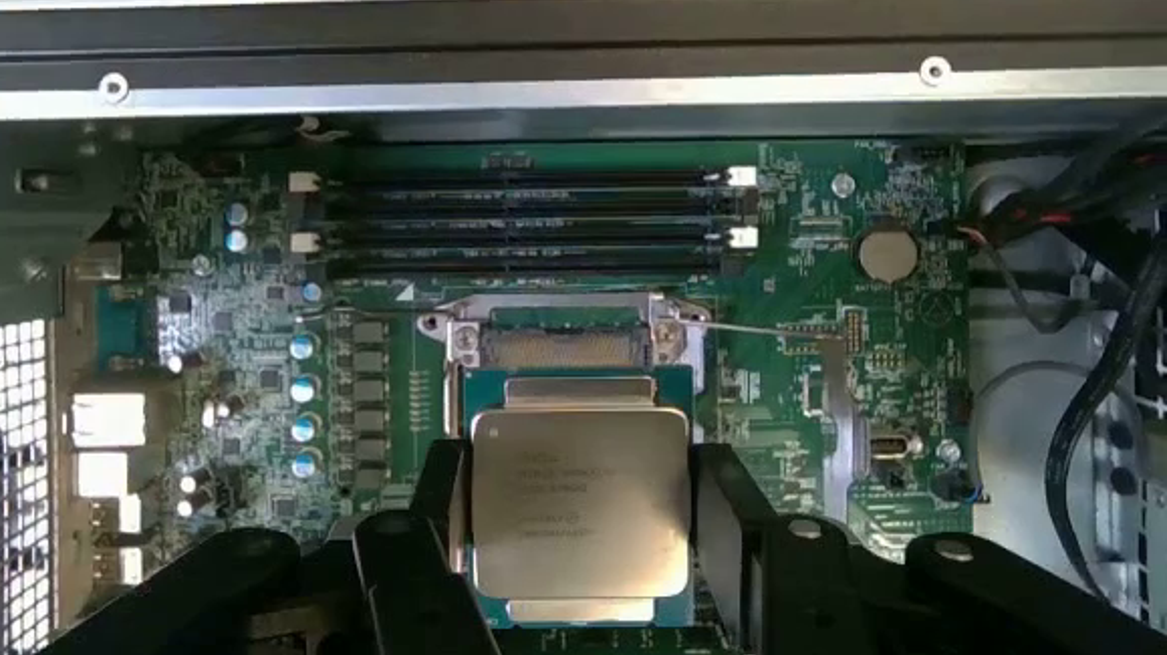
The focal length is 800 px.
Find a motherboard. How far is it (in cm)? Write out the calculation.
Location: (341, 301)
Endpoints: (97, 363), (964, 363)
Size in pixels = 964 - 97 = 867 px
Physical size ~ 30.6 cm
Distance = focal length * physical size / size in pixels = 800 * 30.6 / 867 = 28.2 cm
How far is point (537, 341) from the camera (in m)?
0.279
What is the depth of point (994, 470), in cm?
29.2
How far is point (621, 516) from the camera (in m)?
0.137
